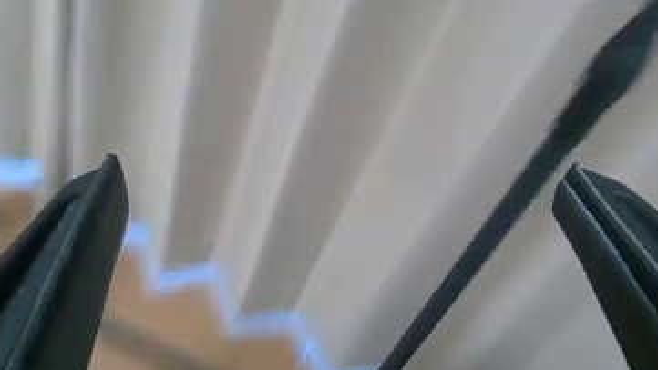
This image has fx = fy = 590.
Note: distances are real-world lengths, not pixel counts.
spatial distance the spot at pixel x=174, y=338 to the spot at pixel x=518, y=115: 25.3 inches
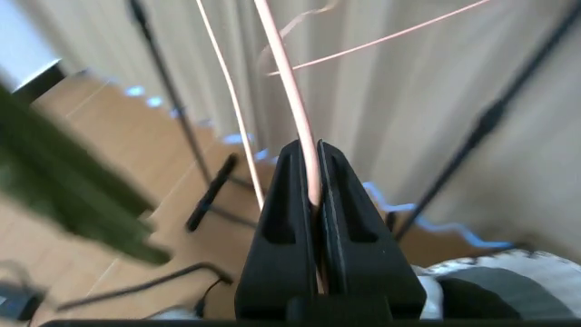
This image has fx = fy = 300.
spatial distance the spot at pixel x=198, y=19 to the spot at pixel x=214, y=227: 29.2 inches
